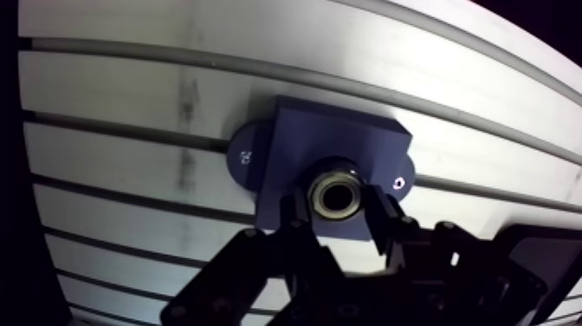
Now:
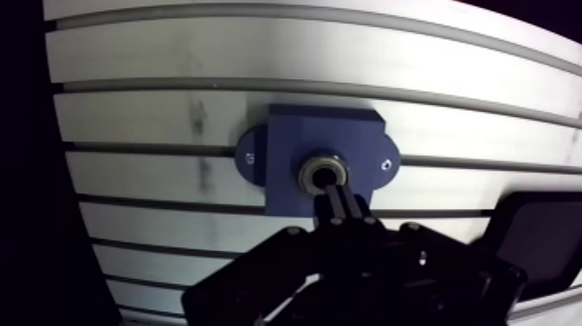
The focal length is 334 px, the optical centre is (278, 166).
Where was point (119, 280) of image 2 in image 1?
[73, 277]
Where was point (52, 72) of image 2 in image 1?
[21, 23]
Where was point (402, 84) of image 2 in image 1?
[428, 95]
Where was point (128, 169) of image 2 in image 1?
[95, 152]
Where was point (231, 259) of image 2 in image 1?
[200, 268]
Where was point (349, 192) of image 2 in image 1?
moved
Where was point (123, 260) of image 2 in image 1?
[78, 256]
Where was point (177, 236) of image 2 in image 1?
[143, 236]
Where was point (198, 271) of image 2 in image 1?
[166, 279]
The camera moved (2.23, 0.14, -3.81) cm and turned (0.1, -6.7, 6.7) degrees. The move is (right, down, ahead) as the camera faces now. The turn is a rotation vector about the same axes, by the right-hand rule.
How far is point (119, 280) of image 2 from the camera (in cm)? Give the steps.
In image 1: (73, 277)
Lens distortion: too large to triangulate
Depth by eye ≈ 30.9 cm
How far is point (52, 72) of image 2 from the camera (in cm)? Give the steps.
In image 1: (21, 23)
Lens distortion: too large to triangulate
Depth by eye ≈ 20.8 cm
